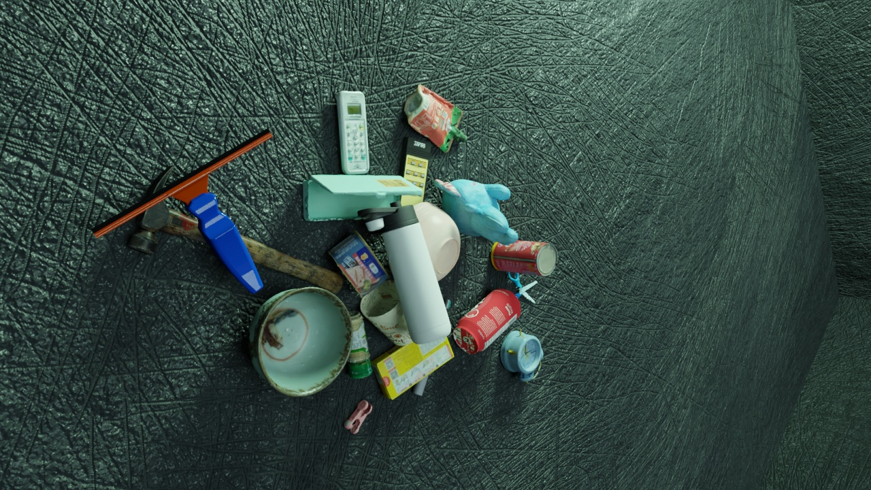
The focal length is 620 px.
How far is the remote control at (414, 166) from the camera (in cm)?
112.1
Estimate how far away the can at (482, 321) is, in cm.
124.1
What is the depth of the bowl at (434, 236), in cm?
109.6
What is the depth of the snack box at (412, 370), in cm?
113.1
